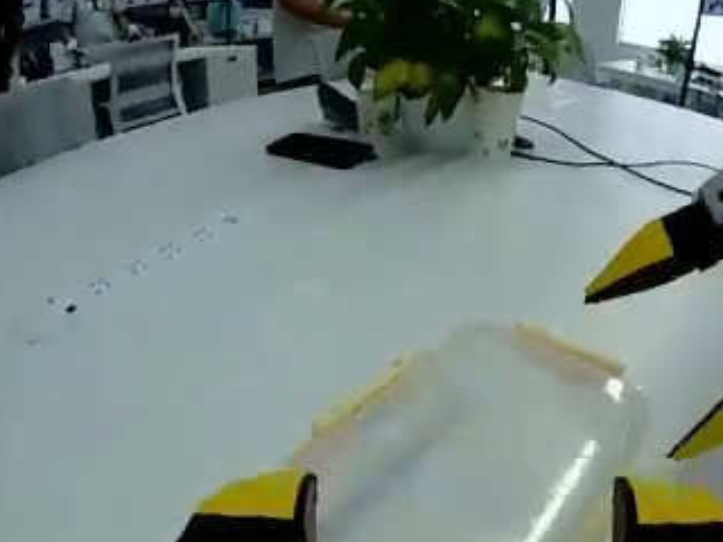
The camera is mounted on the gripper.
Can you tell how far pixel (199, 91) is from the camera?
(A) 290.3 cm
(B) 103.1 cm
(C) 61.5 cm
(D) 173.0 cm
A
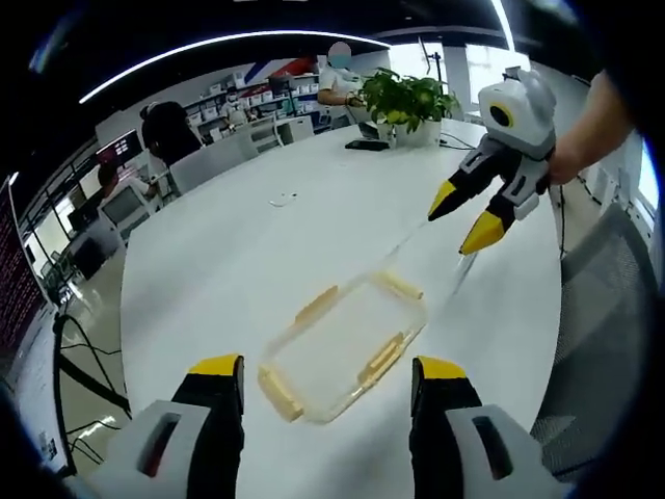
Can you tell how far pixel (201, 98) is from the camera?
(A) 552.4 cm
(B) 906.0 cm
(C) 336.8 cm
C
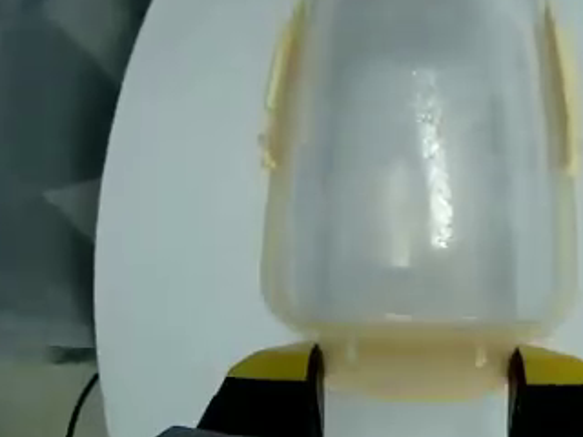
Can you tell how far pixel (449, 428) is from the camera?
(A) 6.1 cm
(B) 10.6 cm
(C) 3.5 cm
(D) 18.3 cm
D
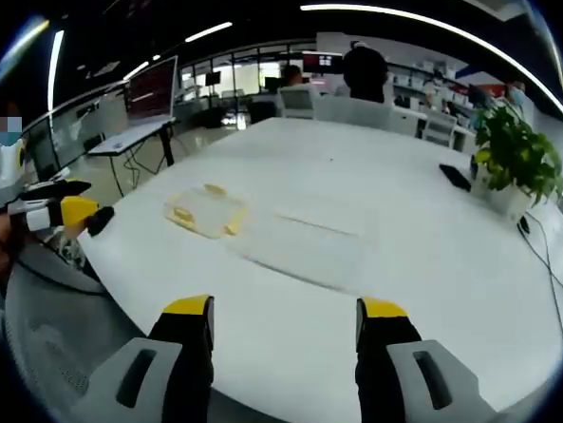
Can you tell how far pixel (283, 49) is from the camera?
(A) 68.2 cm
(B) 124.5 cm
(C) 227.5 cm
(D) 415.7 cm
D
